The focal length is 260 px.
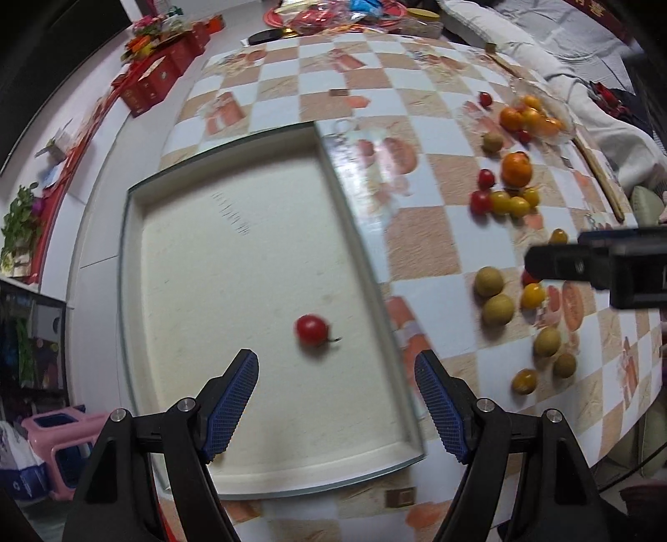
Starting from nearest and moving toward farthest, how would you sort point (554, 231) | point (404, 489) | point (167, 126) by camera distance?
point (404, 489) < point (554, 231) < point (167, 126)

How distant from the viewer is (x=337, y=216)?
213mm

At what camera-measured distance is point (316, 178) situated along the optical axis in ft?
0.732

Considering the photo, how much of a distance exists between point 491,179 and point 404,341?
182 millimetres

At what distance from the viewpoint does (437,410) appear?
8.3 centimetres

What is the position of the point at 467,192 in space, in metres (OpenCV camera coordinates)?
(0.130, -0.091, 0.220)

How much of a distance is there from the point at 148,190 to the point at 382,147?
252 millimetres

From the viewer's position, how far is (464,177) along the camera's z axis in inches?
8.83

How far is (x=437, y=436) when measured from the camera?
16.7 centimetres

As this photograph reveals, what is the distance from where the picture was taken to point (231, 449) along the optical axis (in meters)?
0.165

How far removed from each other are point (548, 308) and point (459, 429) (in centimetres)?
21.0

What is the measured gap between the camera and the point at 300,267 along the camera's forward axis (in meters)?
0.201

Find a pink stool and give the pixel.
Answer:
(62, 437)

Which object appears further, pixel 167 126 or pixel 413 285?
pixel 167 126

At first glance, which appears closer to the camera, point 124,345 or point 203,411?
point 203,411

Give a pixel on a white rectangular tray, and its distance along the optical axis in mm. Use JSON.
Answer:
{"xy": [175, 233], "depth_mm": 213}

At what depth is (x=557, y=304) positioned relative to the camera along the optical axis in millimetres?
187

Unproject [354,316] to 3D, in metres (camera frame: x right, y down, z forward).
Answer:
(0.014, 0.024, 0.191)

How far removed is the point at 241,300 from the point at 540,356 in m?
0.270
